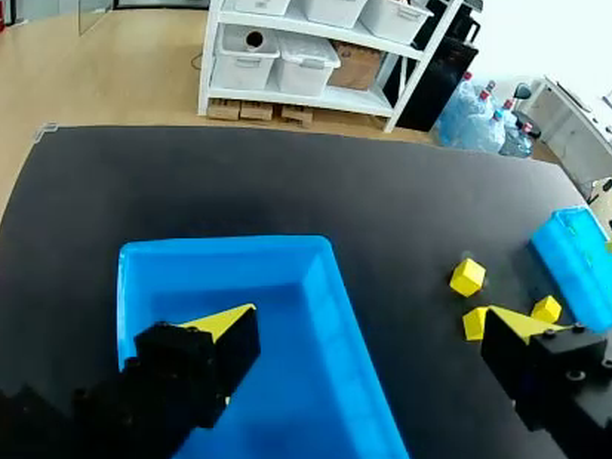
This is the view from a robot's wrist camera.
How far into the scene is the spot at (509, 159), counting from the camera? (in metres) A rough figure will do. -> 0.59m
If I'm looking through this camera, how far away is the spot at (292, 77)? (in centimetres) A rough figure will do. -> 140cm
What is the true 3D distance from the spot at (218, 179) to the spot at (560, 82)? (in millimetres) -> 3389mm
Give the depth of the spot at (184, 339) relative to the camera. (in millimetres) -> 78mm
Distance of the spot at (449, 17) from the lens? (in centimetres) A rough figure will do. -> 117cm
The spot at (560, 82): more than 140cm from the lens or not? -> yes
